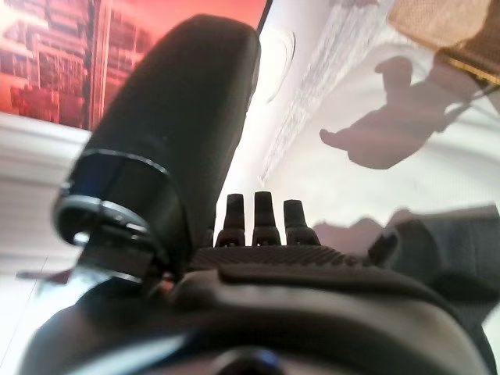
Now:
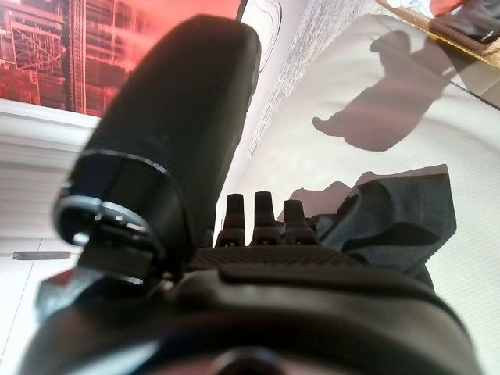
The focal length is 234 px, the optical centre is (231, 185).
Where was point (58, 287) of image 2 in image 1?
on the gripper
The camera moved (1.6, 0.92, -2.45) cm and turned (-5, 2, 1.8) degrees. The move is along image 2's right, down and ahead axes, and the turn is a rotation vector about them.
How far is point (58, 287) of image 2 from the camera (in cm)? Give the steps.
Match in image 1: it moves with the camera, so can't triangulate
Estimated depth ≈ 5.5 cm
